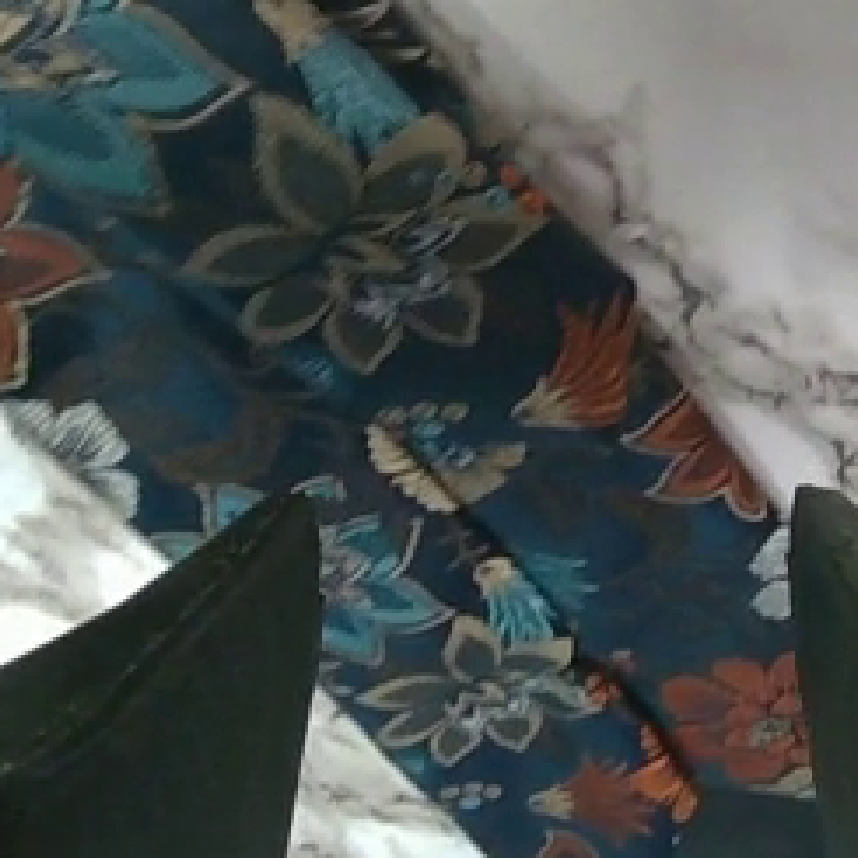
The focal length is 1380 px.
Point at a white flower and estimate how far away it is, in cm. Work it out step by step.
Position in the image: (82, 436)
Edges: (34, 399), (137, 483)
Apparent size = √((137 - 34)² + (483 - 399)²) = 133 px
Real size ≈ 1.7 cm
Distance = focal length × real size / apparent size = 1380 × 1.7 / 133 = 17.6 cm
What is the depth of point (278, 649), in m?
0.128
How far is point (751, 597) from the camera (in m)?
0.202
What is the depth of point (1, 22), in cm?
12.4
